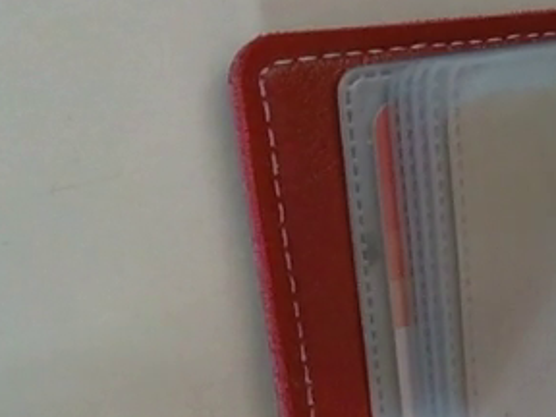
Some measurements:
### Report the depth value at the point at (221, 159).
3.7in

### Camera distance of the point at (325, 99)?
3.5in

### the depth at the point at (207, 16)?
3.6in

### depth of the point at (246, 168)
3.5in

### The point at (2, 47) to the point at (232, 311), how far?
1.5in

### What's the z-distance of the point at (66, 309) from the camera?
3.6in

